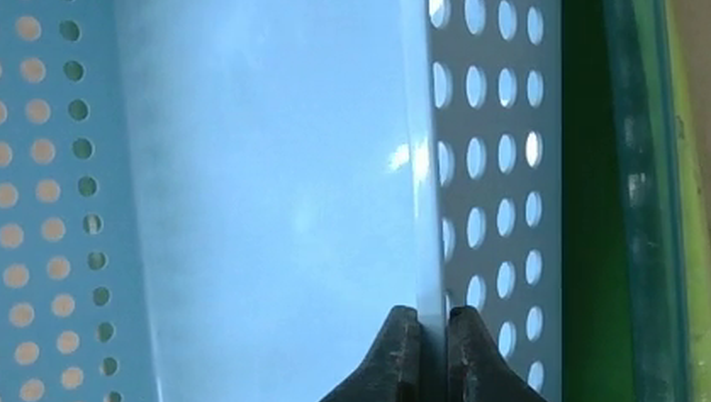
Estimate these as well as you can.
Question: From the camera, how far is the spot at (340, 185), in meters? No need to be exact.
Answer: 0.25 meters.

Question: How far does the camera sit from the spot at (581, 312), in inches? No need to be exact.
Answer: 10 inches.

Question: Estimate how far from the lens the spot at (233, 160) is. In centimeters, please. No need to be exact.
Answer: 28 centimeters.

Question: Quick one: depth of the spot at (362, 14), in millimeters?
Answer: 237 millimeters.

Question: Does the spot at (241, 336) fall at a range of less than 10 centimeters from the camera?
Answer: No.

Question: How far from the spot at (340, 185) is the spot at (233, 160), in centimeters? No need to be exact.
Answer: 5 centimeters.

